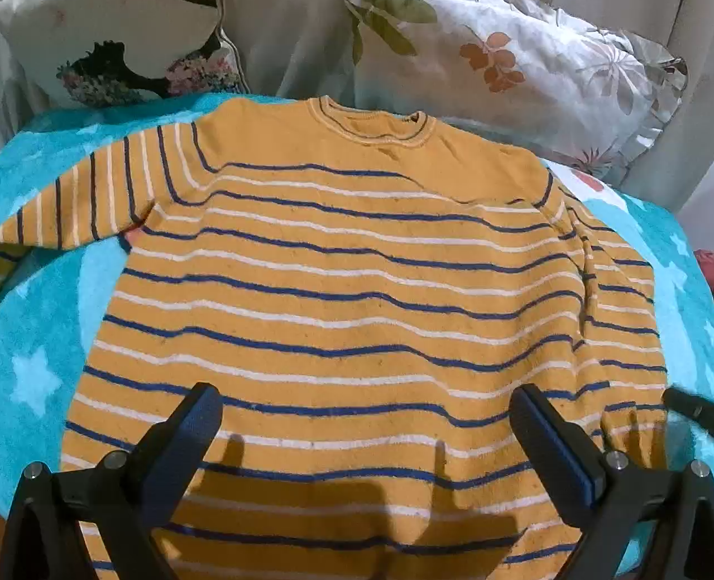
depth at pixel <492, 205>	29.0cm
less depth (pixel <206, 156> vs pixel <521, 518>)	pixel <521, 518>
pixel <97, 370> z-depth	16.8cm
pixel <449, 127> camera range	36.0cm
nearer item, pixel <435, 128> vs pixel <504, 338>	pixel <504, 338>
